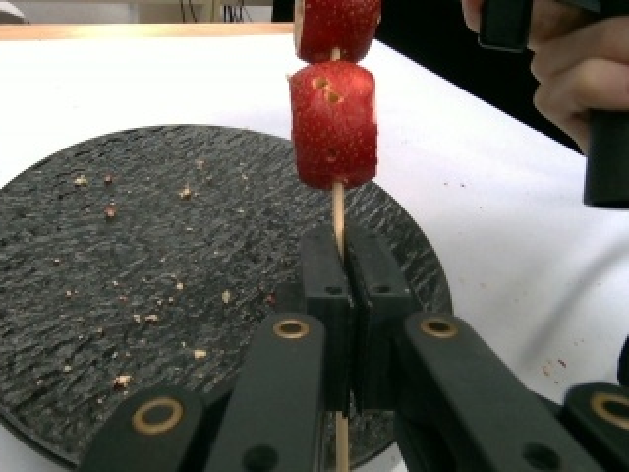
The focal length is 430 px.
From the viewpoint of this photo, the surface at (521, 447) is 0.049 m away.
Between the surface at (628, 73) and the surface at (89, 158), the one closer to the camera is the surface at (628, 73).
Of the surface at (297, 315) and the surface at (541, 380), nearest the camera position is the surface at (297, 315).
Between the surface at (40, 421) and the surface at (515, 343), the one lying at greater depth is the surface at (515, 343).
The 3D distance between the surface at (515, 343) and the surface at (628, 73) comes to 0.138 m.
